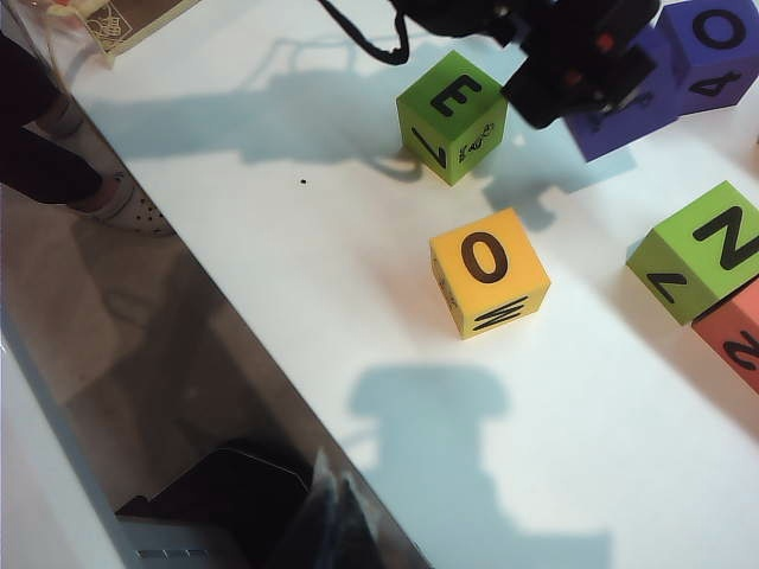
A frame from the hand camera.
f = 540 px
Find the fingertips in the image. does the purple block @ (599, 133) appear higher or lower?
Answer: In the image, the purple block @ (599, 133) appears higher than the fingertips.
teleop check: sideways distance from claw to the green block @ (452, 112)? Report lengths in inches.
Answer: 1.7 in to the right, more or less.
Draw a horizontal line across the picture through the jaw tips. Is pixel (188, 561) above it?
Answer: No.
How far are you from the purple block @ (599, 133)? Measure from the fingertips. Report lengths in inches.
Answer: About 9.8 in.
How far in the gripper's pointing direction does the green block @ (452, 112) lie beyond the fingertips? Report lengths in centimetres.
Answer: 26.9 cm ahead.
